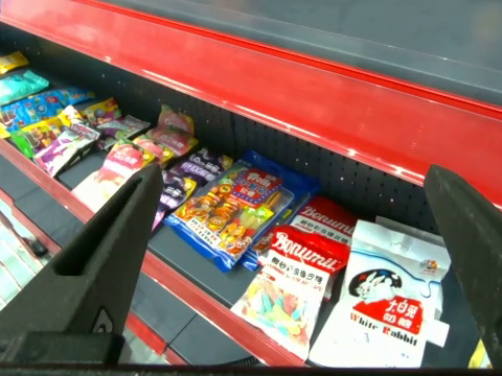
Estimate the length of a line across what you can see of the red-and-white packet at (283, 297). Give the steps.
True span: about 16.5 cm
Opposite edges: (267, 336), (310, 234)
Span in the image = sqrt((310 - 267)^2 + (336 - 234)^2) = 111 px
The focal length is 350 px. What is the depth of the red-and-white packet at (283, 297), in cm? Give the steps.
Distance = focal length * true span / span in the image = 350 * 16.5 / 111 = 52.0 cm
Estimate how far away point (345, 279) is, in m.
0.498
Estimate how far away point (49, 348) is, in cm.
6.2
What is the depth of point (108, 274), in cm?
8.3
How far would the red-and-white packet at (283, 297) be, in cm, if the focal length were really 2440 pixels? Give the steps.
Distance = focal length * true span / span in the image = 2440 * 16.5 / 111 = 362.7 cm
